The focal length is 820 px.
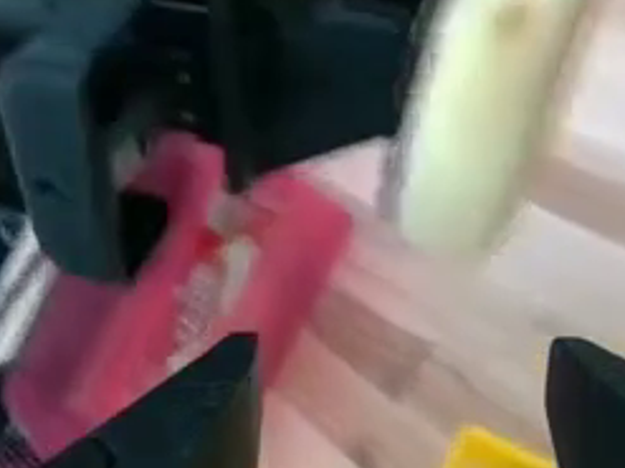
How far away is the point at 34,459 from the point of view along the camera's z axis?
0.590 meters

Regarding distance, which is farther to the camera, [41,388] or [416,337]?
[41,388]

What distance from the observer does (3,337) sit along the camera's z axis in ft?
2.494

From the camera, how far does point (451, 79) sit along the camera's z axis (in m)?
0.156

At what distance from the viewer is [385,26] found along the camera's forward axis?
0.182 meters

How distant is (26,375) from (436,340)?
1.075 ft

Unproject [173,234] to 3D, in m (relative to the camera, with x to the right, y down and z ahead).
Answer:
(-0.104, 0.000, 0.619)

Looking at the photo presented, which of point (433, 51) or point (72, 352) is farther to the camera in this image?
point (72, 352)

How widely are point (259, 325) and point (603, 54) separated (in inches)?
9.73

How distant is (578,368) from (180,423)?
0.046m

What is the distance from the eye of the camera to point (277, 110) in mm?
198

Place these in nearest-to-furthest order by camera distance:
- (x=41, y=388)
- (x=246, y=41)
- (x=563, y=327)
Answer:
(x=246, y=41)
(x=563, y=327)
(x=41, y=388)

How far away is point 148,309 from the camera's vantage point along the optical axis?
0.621 meters

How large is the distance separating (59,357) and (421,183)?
516mm

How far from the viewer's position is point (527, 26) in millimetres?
152

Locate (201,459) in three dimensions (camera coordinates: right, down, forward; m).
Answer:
(-0.010, 0.020, 0.074)

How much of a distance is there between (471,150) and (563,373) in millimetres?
69

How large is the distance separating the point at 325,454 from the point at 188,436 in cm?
42.1

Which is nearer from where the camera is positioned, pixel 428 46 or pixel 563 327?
pixel 428 46

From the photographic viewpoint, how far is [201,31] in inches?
6.76

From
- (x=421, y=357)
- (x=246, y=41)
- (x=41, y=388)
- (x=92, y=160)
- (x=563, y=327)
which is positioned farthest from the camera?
(x=41, y=388)

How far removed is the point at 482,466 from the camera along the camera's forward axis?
36.7 cm

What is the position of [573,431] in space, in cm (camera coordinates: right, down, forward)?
(3.1, 2.3, 9.6)
